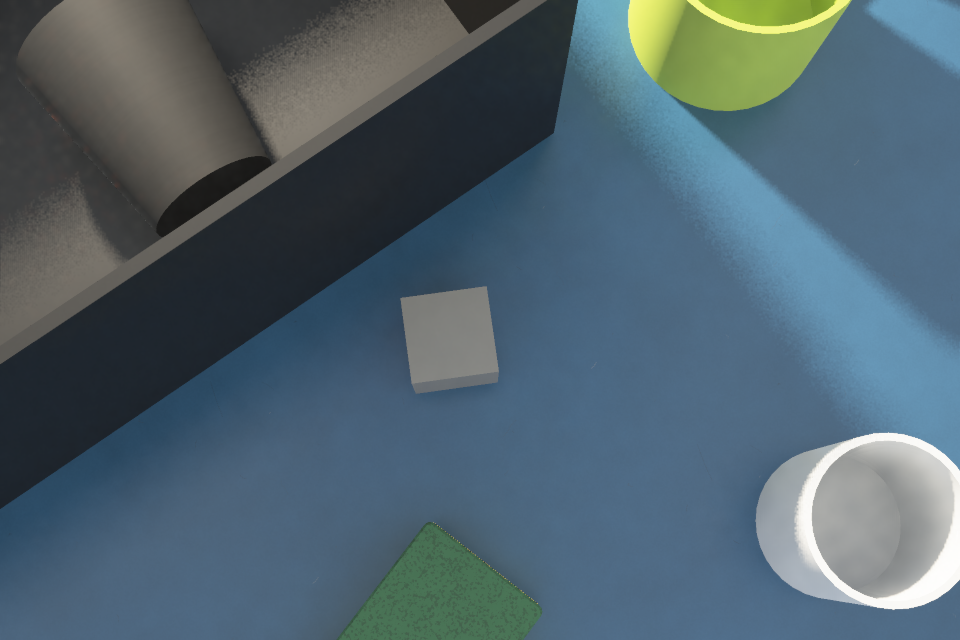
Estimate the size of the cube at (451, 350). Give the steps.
True size ≈ 4.3 cm
Edge pixels: (443, 292), (456, 387)
Size in the image = √((456 − 443)² + (387 − 292)²) = 96 px
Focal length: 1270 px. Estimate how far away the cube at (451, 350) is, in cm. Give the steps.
Depth = focal length × true size ÷ size in the image = 1270 × 4.3 ÷ 96 = 56.9 cm
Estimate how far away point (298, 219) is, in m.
0.476
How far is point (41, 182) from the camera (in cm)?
59.7
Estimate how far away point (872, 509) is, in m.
0.570
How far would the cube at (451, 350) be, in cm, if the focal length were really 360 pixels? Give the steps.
Depth = focal length × true size ÷ size in the image = 360 × 4.3 ÷ 96 = 16.1 cm
